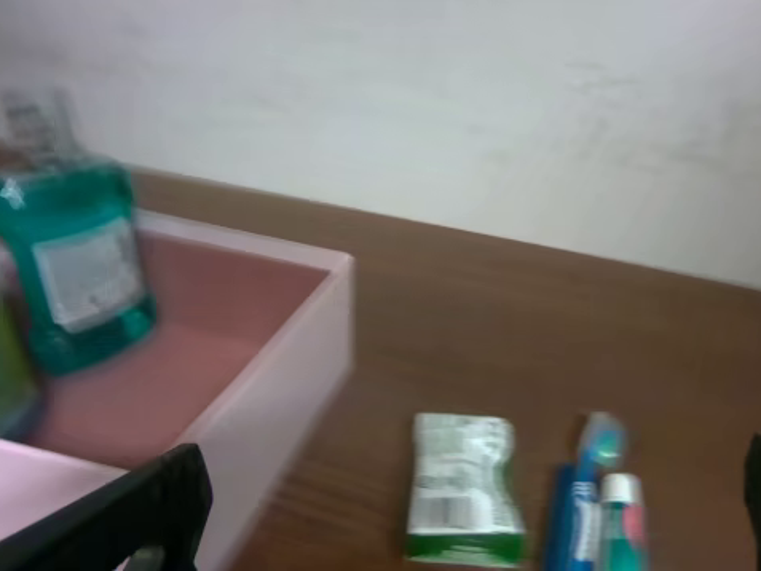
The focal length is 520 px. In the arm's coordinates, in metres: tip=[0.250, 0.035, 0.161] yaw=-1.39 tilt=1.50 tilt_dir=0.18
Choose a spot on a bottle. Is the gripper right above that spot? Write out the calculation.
Bottle: pixel (59, 201)
Where the gripper would land: below the image
Gap right in the image ≈ -0.229 m
Gap up in the image ≈ 0.213 m
Image right, in the arm's axes = (cos(yaw), sin(yaw)) = (cos(-1.39), sin(-1.39)) = (0.180, -0.984)
Image up, in the arm's axes = (-sin(yaw), cos(yaw)) = (0.984, 0.180)
Move = gap right × image right + gap up × image up = -0.229 × (0.180, -0.984) + 0.213 × (0.984, 0.180) = (0.168, 0.264) m
Goal = tip + move = (0.250, 0.035) + (0.168, 0.264) = (0.418, 0.299) m
Length of the move = √(0.168² + 0.264²) = 0.313 m
Lined up (within 0.02 m)? 0.313 ≥ 0.02, so no
